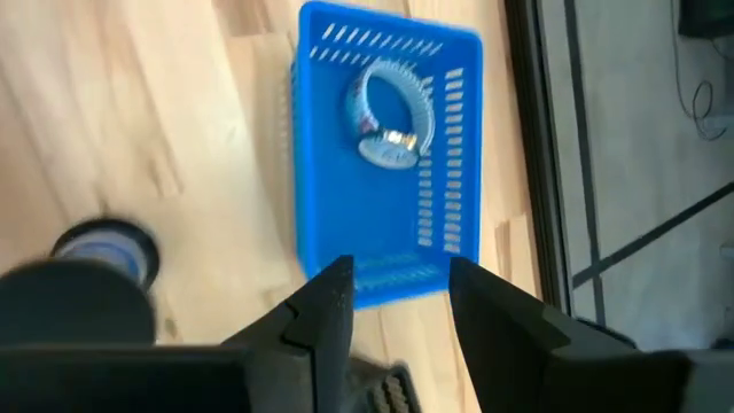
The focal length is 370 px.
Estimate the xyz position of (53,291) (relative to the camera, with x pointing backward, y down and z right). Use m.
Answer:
(-0.103, 0.023, -0.088)

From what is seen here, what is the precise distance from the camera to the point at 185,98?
7.89 inches

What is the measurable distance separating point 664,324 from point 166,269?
9.474 feet

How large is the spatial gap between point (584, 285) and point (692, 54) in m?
1.47

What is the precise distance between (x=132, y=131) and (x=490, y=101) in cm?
25.3

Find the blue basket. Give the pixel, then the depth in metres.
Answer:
(356, 218), 0.253 metres

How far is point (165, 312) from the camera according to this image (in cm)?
20.6

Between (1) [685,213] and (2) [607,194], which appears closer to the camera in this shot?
(2) [607,194]

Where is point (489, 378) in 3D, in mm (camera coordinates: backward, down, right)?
(-78, 36, 26)

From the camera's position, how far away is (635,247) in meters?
2.00

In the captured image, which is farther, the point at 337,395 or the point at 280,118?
the point at 280,118

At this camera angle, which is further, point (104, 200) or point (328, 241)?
point (328, 241)

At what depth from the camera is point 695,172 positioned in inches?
87.90

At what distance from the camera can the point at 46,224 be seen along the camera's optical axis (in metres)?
0.18

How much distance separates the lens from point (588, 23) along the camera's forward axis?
1638 millimetres

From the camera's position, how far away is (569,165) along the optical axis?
5.452 ft

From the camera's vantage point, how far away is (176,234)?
0.20 m

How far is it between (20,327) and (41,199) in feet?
0.34
